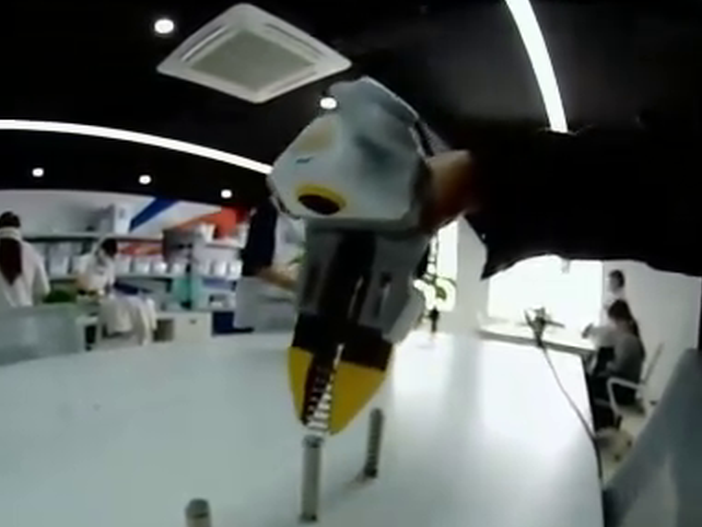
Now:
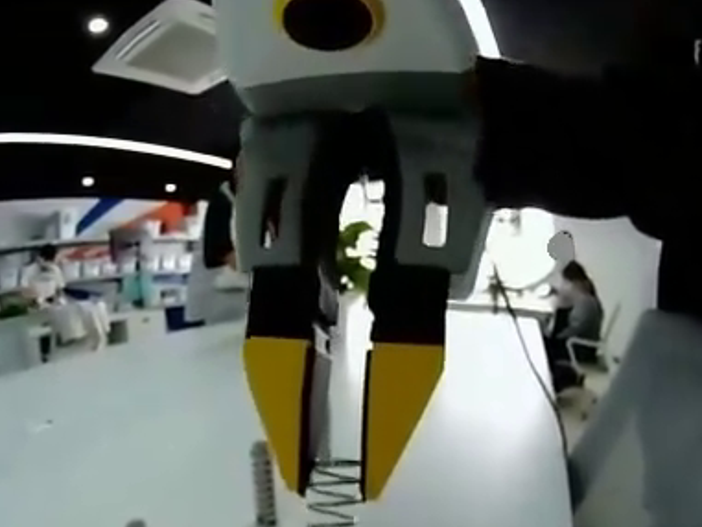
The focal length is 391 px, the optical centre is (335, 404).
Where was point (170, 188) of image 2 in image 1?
[226, 194]
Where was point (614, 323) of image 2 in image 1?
[655, 365]
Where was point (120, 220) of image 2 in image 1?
[174, 220]
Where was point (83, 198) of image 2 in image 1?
[139, 195]
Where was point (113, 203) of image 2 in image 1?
[168, 203]
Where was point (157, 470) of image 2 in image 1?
[202, 460]
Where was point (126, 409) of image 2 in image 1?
[172, 401]
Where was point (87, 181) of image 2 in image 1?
[144, 179]
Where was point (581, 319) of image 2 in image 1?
[622, 359]
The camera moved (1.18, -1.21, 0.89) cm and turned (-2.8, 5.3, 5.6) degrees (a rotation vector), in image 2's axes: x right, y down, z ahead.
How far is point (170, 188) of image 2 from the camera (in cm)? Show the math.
Same point in image 1: (226, 194)
Lens distortion: too large to triangulate
Estimated depth ≈ 410.7 cm
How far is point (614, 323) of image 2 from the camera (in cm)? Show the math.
Same point in image 1: (655, 365)
Lens distortion: too large to triangulate
Estimated depth ≈ 336.0 cm
